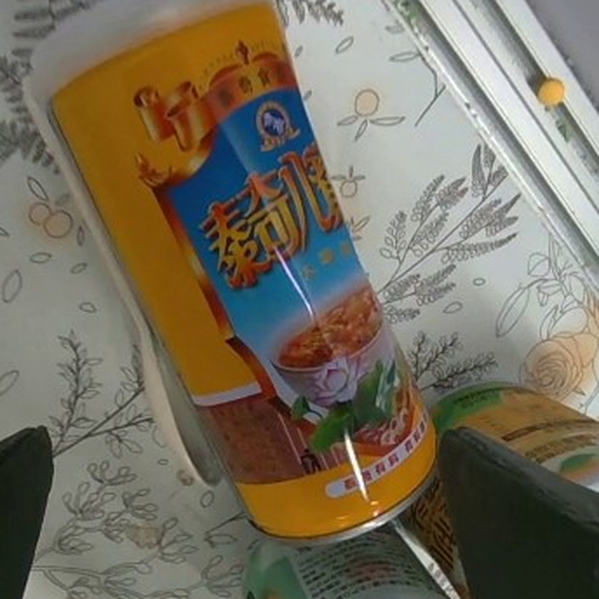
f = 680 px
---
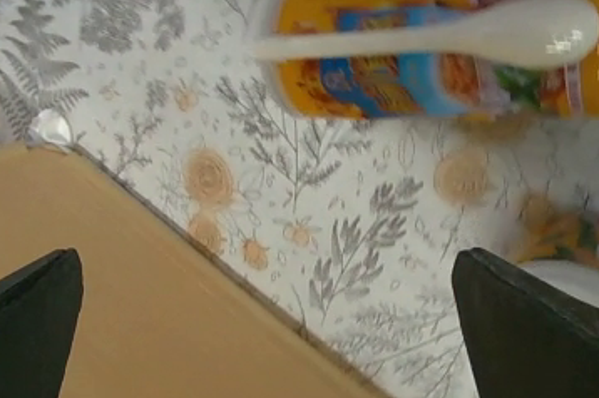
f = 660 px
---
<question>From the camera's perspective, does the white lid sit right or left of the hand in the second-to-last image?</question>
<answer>left</answer>
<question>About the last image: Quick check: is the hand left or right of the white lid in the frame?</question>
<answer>left</answer>
